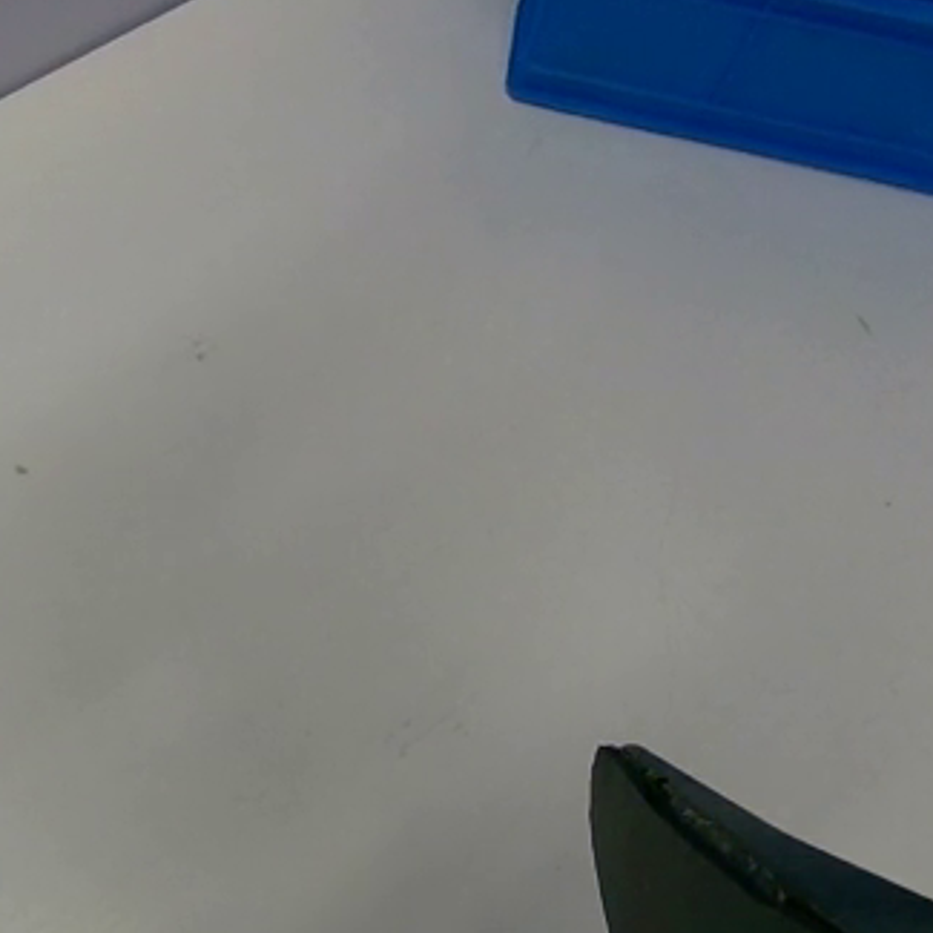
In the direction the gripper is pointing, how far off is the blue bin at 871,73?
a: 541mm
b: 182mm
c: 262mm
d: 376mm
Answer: d: 376mm
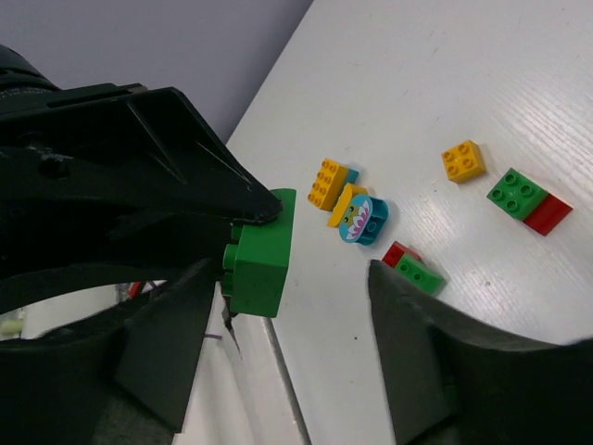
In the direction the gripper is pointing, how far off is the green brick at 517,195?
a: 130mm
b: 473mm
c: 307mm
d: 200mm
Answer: a: 130mm
